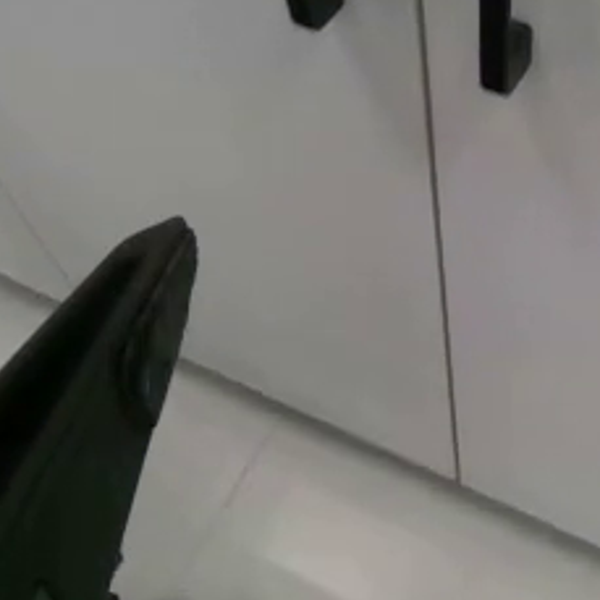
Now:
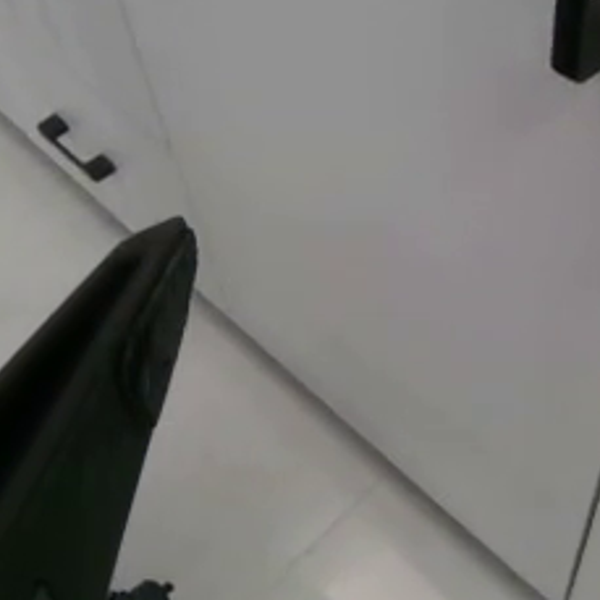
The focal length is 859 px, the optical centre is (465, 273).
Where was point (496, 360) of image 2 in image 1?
[333, 276]
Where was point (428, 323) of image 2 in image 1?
[269, 262]
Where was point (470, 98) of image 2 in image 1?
[242, 60]
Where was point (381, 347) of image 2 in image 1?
[236, 296]
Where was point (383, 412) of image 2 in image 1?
[257, 356]
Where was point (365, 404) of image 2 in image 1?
[239, 354]
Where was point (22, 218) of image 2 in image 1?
out of view
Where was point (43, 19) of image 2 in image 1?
out of view
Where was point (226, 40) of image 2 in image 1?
[14, 56]
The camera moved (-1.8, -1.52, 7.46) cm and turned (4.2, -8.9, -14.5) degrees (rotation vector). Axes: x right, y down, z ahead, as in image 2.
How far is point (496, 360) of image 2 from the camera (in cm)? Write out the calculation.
In image 1: (333, 276)
Lens distortion: small
With the camera's turn undone = (333, 276) rotated by (-4.2, 8.9, 14.5) degrees = (462, 322)
Shift in y = 322 - 360 = -38 px
Pixels from centre = 322 - 273 = 49 px
Depth = (focal length * move down - pixels from centre * move ahead) / shift = (859 * (-1.52) - 49 * 7.46) / (-38) = (-1305.68 - 365.54) / (-38) = -1671.22 / (-38) = 44.0 cm
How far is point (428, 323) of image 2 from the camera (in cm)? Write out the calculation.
In image 1: (269, 262)
Lens distortion: small
With the camera's turn undone = (269, 262) rotated by (-4.2, 8.9, 14.5) degrees = (405, 293)
Shift in y = 293 - 323 = -30 px
Pixels from centre = 293 - 273 = 20 px
Depth = (focal length * move down - pixels from centre * move ahead) / shift = (859 * (-1.52) - 20 * 7.46) / (-30) = (-1305.68 - 149.2) / (-30) = -1454.88 / (-30) = 48.5 cm
